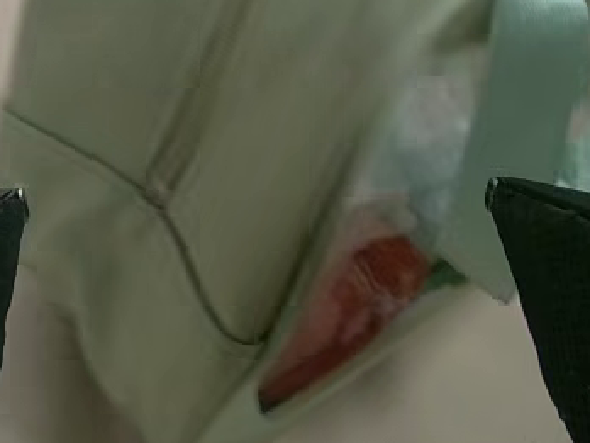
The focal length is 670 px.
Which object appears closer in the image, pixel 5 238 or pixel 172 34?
pixel 5 238

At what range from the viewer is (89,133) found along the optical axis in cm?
13.5

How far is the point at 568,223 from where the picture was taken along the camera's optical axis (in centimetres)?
8.8

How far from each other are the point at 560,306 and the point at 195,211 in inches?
2.49

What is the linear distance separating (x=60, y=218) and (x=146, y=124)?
31 mm

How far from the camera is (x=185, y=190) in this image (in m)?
0.125

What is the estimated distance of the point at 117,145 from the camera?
5.16 inches

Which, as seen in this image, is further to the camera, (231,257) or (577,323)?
(231,257)

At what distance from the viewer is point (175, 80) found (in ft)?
0.394

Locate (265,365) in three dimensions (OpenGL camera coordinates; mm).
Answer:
(-6, -27, -128)

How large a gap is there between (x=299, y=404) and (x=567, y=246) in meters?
0.101

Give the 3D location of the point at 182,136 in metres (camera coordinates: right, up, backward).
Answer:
(-0.021, 0.016, -0.122)

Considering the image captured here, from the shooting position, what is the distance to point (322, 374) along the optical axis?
0.165 meters

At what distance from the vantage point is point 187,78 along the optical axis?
0.119 meters

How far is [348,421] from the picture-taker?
0.630 feet

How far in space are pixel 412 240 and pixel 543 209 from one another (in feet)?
0.155

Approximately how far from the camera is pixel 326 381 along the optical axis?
17.0cm

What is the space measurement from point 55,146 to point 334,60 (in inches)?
2.67

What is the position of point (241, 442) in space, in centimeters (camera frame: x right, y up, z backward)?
(-1.3, -5.3, -16.3)

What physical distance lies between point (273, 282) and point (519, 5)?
6.0cm
